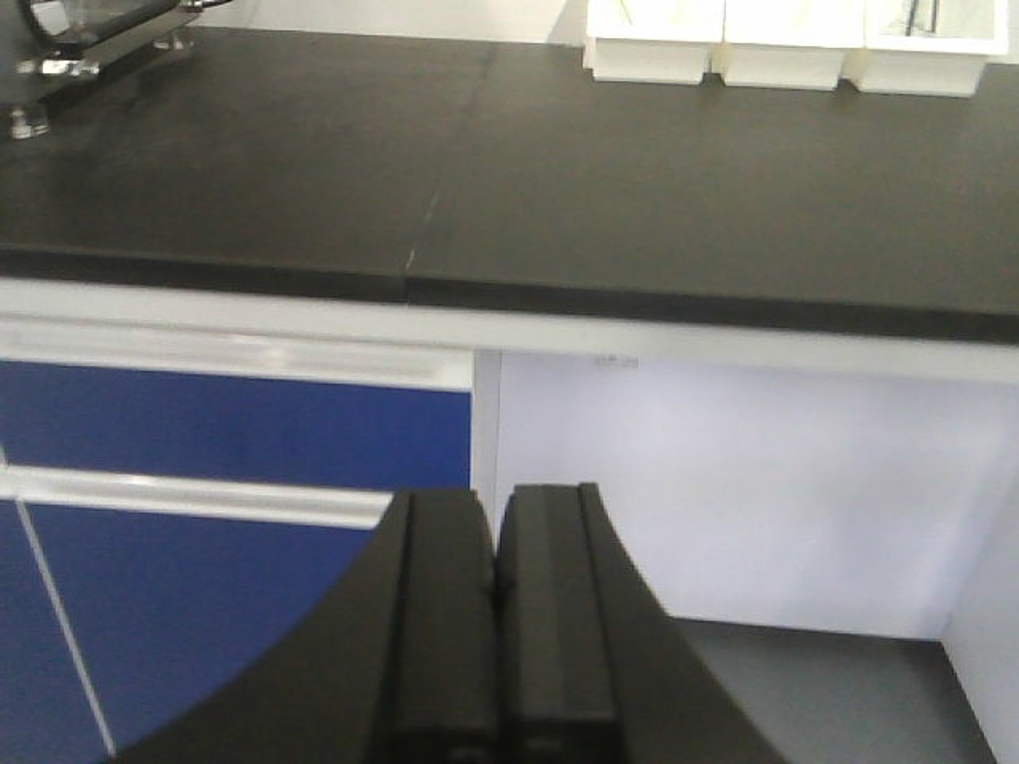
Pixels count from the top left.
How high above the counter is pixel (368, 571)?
About 17.5 cm.
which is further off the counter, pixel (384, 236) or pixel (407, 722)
Pixel (407, 722).
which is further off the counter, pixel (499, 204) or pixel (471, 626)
Pixel (471, 626).
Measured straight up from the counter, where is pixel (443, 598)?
About 17.2 cm.
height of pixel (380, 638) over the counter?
About 17.8 cm.
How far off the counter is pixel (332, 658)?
About 18.0 cm.
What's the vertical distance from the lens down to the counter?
About 24.9 cm.
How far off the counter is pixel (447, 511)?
About 16.9 cm.
